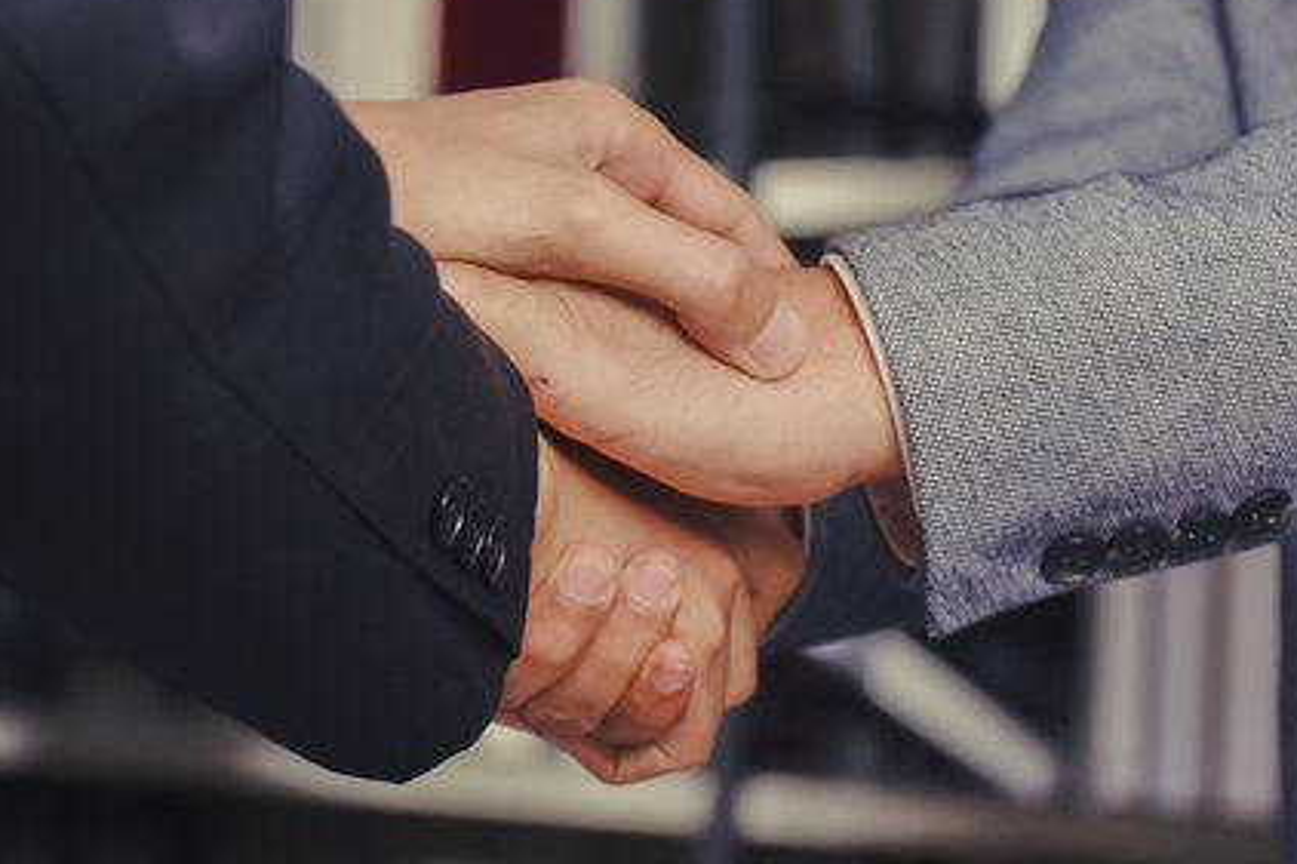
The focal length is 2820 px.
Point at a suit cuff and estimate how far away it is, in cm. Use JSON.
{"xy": [886, 493], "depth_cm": 84.0}
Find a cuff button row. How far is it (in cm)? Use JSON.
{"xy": [1166, 542], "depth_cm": 73.3}
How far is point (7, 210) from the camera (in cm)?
60.7
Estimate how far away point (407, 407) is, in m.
0.690
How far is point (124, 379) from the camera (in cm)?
63.1
